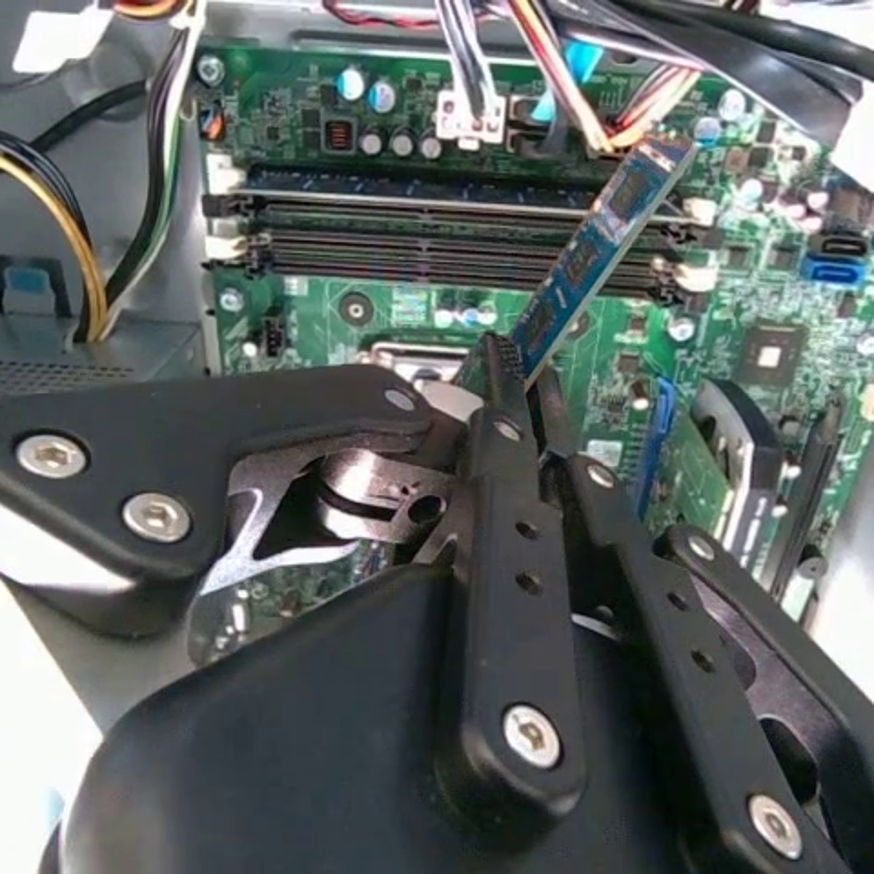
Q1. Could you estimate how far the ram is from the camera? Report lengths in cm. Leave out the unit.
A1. 15

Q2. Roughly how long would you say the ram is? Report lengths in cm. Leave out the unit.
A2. 6

